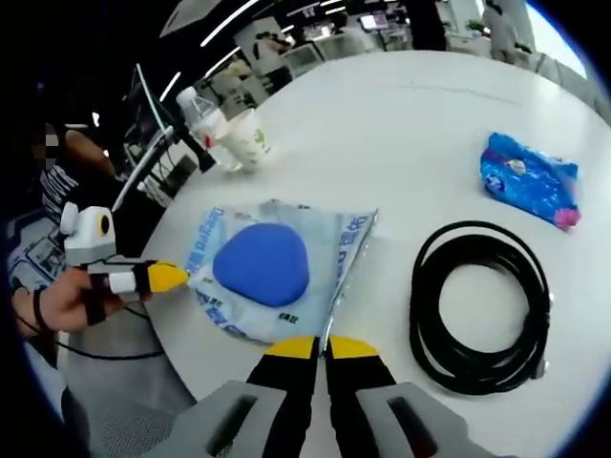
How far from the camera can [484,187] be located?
132 millimetres

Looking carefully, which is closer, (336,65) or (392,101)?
(392,101)

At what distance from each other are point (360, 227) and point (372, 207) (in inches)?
1.07

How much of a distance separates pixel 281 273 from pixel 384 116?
0.850ft

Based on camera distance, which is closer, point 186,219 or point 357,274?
point 357,274

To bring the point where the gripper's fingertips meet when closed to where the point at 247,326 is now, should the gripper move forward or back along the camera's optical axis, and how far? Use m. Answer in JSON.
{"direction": "forward", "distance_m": 0.023}

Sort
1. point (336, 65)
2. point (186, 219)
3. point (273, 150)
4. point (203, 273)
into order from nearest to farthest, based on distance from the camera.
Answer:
point (203, 273) < point (273, 150) < point (186, 219) < point (336, 65)

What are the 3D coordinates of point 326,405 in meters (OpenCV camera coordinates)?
(0.008, 0.112, 0.101)

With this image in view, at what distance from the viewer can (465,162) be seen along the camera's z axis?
6.05 inches

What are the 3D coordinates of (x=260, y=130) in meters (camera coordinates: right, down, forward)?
(-0.080, -0.156, 0.253)

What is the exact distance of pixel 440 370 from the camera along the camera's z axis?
0.09 m

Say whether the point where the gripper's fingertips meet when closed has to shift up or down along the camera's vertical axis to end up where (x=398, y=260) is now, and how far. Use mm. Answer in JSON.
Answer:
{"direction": "up", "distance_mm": 40}

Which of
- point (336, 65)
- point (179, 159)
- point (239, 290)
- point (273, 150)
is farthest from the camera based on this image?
point (179, 159)

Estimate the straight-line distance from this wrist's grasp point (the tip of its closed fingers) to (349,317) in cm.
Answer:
1.3

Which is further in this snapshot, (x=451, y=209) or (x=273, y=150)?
(x=273, y=150)

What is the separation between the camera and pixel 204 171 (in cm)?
42.0

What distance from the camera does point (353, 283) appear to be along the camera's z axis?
5.63 inches

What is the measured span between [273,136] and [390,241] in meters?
0.32

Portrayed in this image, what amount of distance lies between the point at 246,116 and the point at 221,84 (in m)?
4.74

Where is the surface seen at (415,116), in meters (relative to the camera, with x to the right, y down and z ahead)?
(0.141, -0.172, 0.222)

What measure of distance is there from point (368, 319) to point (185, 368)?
205mm

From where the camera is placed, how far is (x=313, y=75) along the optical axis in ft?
1.99

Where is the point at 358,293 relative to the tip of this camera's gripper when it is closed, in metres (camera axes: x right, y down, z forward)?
(0.019, -0.016, 0.010)

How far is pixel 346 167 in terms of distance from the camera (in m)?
0.21

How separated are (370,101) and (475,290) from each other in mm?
339

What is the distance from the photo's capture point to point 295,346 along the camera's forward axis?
0.09 m

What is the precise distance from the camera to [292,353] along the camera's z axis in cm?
8.3
